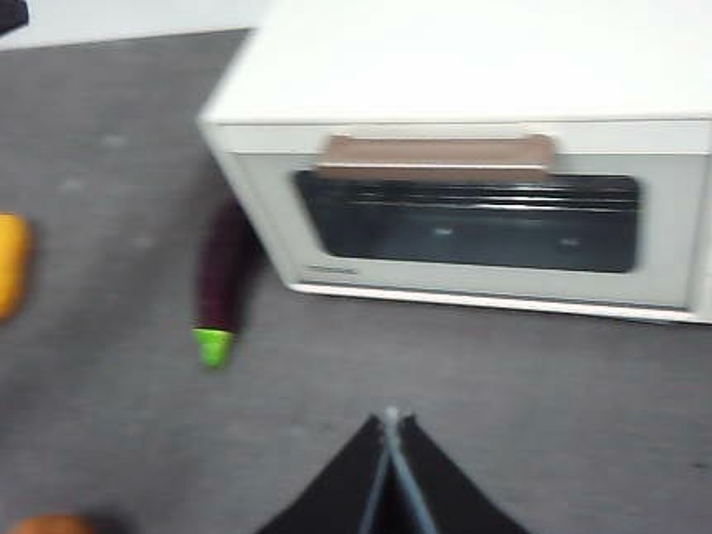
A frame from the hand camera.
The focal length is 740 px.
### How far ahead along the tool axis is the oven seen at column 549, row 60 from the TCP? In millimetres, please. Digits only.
330

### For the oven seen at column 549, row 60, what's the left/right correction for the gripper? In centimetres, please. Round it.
right: 8

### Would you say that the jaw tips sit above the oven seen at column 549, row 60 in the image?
no

